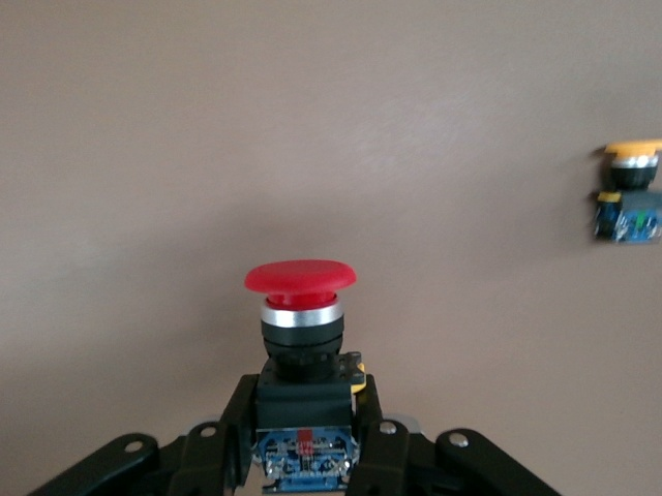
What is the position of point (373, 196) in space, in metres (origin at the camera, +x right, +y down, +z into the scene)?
(0.033, -0.043, 0.327)

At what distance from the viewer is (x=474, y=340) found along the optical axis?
0.347m

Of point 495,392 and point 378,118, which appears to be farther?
point 495,392

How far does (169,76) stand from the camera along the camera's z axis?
1.017ft

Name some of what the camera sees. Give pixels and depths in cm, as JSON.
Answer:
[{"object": "orange-capped button", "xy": [630, 190], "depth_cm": 30.3}]

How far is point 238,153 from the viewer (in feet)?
1.051

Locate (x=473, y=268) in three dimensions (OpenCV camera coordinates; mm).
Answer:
(118, 16, 337)

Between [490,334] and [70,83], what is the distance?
1.312ft

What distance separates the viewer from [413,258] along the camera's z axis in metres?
0.335

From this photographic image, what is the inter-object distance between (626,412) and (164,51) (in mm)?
501

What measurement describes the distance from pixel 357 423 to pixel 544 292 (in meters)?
0.273

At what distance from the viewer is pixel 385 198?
0.327 meters

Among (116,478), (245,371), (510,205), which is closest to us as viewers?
(116,478)

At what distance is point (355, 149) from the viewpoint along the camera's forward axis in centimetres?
32.0

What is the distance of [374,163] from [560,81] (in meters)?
0.159

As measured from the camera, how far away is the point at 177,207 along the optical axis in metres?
0.327

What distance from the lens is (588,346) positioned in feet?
1.145
